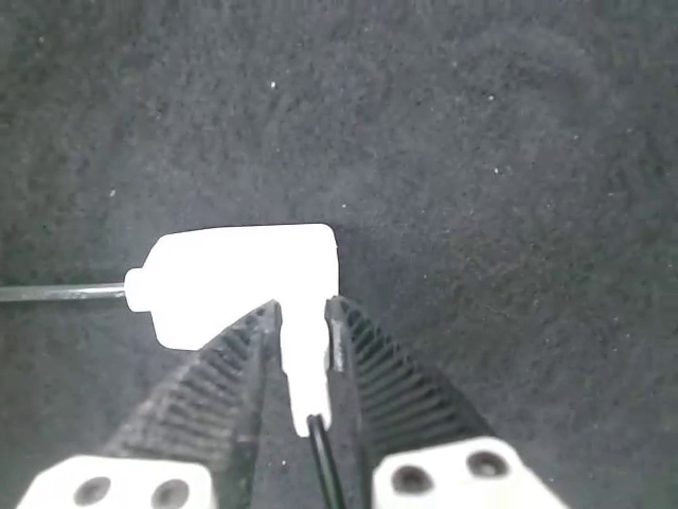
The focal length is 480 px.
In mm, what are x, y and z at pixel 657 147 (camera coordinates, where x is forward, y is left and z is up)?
(132, -89, 27)

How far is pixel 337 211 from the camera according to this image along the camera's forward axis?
136mm

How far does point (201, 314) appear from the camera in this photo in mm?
137

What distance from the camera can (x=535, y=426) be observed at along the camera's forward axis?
0.154 metres

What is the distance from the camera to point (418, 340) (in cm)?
14.6

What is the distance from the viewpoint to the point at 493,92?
0.420 ft

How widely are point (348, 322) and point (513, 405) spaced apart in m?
0.070

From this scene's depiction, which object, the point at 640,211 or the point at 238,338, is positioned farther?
the point at 640,211

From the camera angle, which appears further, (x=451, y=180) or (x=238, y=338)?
(x=451, y=180)

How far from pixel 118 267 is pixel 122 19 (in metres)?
0.067

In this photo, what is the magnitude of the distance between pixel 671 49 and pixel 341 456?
151 mm

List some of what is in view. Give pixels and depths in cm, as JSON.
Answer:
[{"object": "white plug", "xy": [305, 381], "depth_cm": 11.8}]

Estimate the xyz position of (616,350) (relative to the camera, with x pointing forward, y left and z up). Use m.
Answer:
(0.147, -0.086, -0.031)

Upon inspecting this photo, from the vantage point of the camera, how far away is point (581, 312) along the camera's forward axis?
5.68 inches

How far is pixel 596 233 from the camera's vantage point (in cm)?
13.8

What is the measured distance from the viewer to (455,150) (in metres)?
0.132

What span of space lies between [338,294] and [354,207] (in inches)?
1.04
